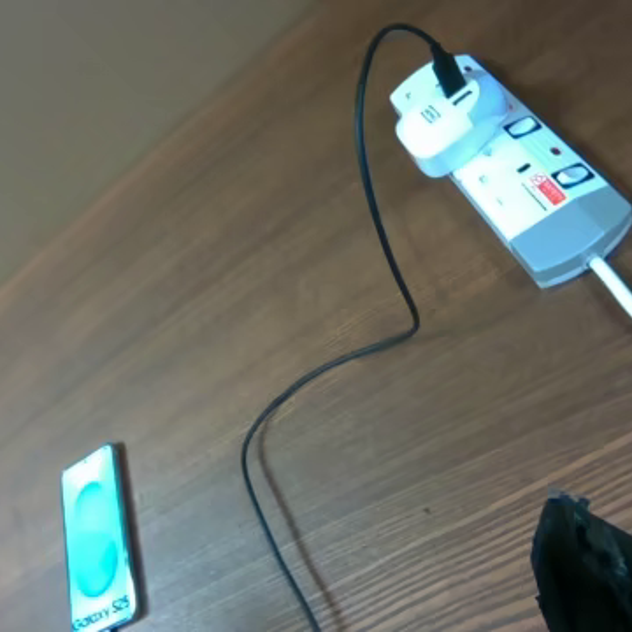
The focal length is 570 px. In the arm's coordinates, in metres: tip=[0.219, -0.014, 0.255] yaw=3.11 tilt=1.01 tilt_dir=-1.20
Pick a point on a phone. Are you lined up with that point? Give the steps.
Phone: pixel (97, 534)
Spot straight below the gripper: (532, 576)
Offset right in the image ≈ -0.327 m
Offset up in the image ≈ 0.035 m
Image right, in the arm's axes = (cos(yaw), sin(yaw)) = (cos(3.11), sin(3.11)) = (-1.000, 0.032)
Image up, in the arm's axes = (-sin(yaw), cos(yaw)) = (-0.032, -1.000)
Move = offset right * image right + offset up * image up = -0.327 * (-1.000, 0.032) + 0.035 * (-0.032, -1.000) = (0.326, -0.045) m
Goal = tip + move = (0.219, -0.014) + (0.326, -0.045) = (0.545, -0.059) m
Length of the move = sqrt(0.326^2 + (-0.045)^2) = 0.329 m
Lined up (within 0.02 m)? 0.329 >= 0.02, so no
